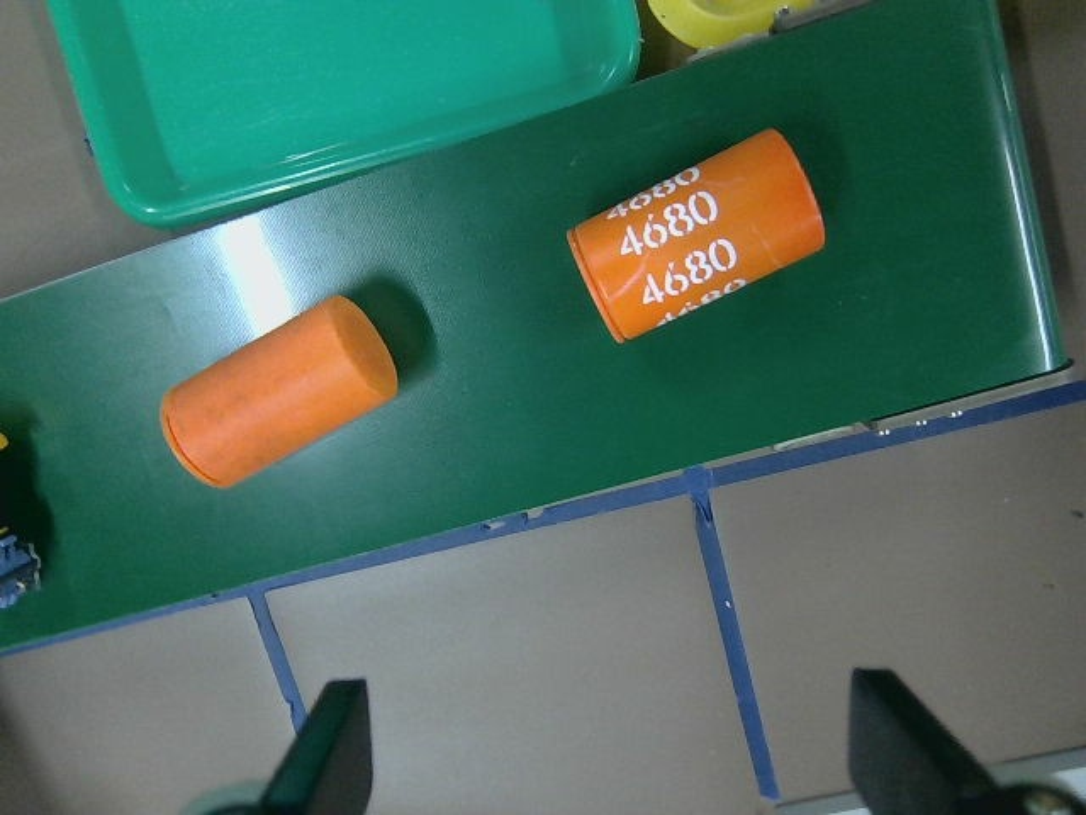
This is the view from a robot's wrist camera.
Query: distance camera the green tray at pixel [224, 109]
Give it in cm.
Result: 37.6
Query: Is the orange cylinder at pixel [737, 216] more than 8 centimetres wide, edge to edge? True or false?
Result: False.
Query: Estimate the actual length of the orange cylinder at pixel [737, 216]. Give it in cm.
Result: 7.7
